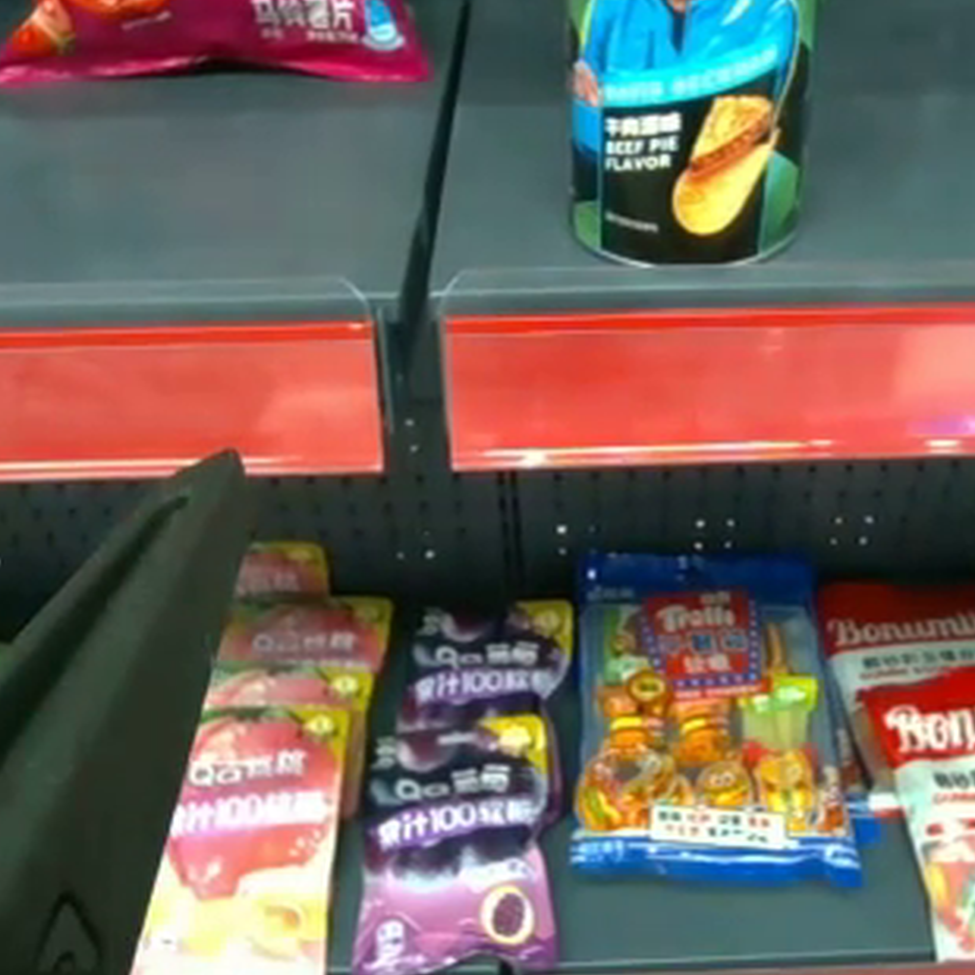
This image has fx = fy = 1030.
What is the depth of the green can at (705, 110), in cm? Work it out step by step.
True span ≈ 5.8 cm
Endpoints: (570, 110), (803, 110)
Span in pixels = 803 − 570 = 233 px
Distance from the camera = focal length × true span ÷ span in pixels = 1030 × 5.8 ÷ 233 = 25.6 cm
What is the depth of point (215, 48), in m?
0.382
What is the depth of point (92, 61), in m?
0.386
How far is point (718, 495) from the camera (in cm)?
70.6
